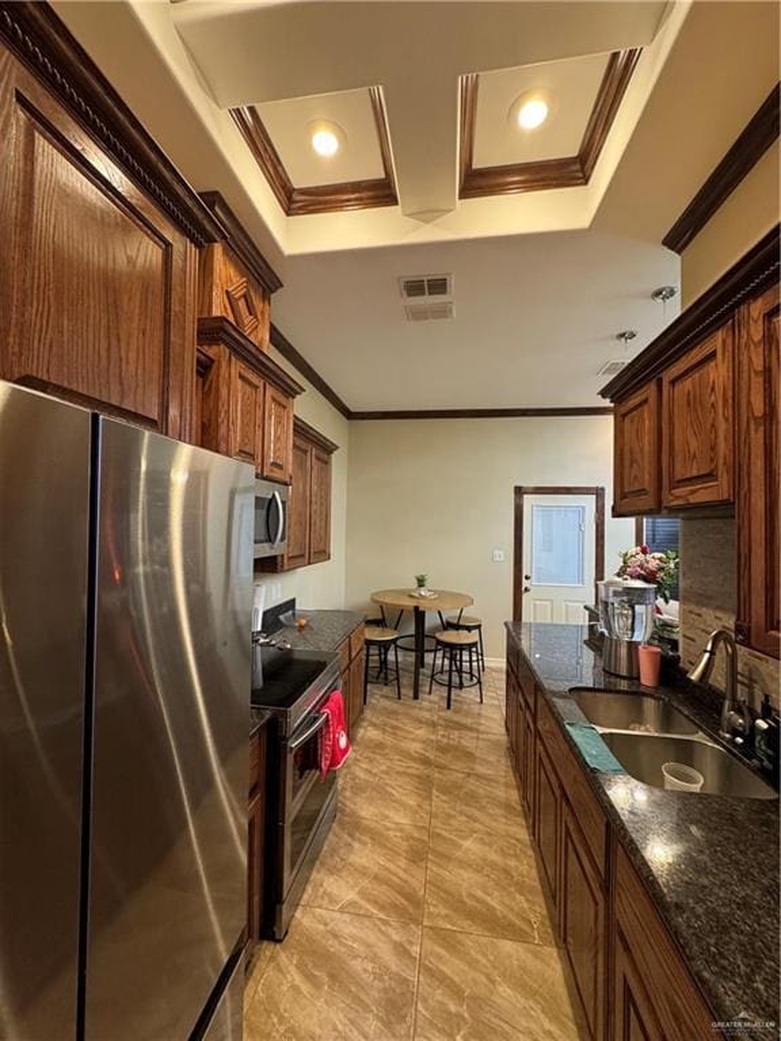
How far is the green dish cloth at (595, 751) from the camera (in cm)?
138.9
